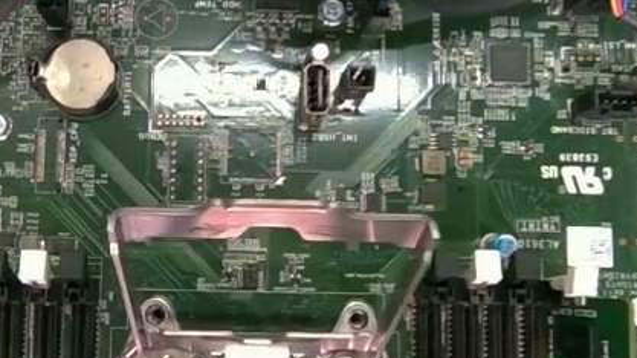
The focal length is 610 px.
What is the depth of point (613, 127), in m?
0.173
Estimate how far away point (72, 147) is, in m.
0.171
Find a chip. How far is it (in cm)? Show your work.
Pixel: (509, 57)
Opposite edges: (488, 62), (530, 62)
Size in the image = 530 - 488 = 42 px
Real size ≈ 1.2 cm
Distance = focal length × real size / size in the image = 610 × 1.2 / 42 = 17.4 cm
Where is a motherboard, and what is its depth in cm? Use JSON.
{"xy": [532, 149], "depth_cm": 17.3}
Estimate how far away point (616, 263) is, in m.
0.170
